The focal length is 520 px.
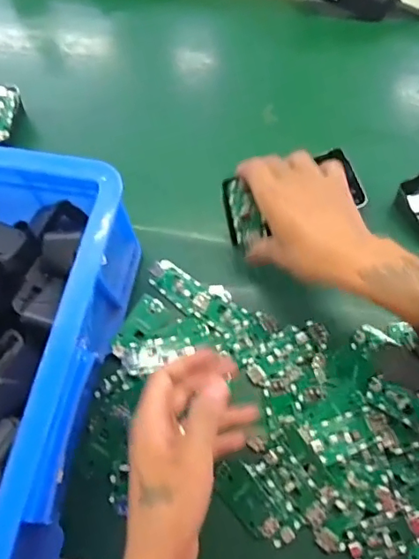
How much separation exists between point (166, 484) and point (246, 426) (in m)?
0.093

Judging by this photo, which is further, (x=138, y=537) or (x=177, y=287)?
(x=177, y=287)

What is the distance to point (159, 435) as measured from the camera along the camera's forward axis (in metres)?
0.371

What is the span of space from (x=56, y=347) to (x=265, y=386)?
200mm

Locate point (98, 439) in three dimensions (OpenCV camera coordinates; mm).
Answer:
(-98, 138, 488)

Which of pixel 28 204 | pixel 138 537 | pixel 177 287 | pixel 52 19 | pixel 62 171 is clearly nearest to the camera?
pixel 138 537

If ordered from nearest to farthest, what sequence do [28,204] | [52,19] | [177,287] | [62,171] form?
[62,171] → [28,204] → [177,287] → [52,19]

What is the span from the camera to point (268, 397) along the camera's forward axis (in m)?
0.483

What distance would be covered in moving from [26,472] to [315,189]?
29.2cm

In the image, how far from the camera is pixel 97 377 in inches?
19.68

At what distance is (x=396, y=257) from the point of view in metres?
0.392

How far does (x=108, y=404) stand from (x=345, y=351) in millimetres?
222

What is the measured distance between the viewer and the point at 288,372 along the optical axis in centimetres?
49.2

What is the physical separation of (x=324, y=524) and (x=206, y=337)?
0.591 feet

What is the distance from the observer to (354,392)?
47.4 centimetres

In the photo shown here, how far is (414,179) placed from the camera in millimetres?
529

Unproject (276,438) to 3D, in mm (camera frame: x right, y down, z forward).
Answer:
(59, 134, 470)

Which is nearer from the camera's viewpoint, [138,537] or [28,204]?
[138,537]

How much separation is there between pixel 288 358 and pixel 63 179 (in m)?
0.259

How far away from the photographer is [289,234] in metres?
0.411

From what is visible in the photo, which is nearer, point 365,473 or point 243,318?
point 365,473

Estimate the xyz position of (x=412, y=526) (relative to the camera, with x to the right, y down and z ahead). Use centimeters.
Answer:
(16.5, 19.7, 44.6)

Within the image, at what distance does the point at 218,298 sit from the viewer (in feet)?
1.691
